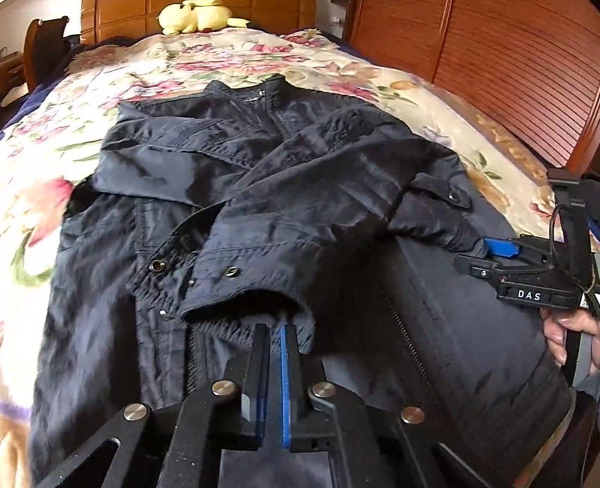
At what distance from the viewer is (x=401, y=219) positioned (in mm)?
259

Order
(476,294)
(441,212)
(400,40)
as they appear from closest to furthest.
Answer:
(476,294) → (441,212) → (400,40)

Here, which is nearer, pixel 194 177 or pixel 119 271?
pixel 119 271

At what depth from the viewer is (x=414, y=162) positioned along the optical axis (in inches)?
13.89

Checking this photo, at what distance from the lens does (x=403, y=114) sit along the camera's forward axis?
59.0 cm

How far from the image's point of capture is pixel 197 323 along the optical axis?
0.168m

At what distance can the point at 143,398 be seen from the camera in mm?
126

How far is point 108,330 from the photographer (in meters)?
0.148

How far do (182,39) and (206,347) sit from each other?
1.434m

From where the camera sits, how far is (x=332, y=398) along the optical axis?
0.072 metres

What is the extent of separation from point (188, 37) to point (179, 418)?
1519mm

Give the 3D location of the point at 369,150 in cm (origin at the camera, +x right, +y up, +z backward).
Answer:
(8.1, 10.9, -31.4)

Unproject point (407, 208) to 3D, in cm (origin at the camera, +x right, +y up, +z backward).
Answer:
(10.6, 3.6, -26.7)

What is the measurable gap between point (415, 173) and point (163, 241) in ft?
0.989

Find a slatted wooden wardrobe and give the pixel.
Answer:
(493, 45)

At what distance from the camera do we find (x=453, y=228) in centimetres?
25.5

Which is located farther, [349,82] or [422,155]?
[349,82]

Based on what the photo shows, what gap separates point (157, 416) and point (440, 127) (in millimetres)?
712

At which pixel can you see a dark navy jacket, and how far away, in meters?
(330, 175), 0.275 meters
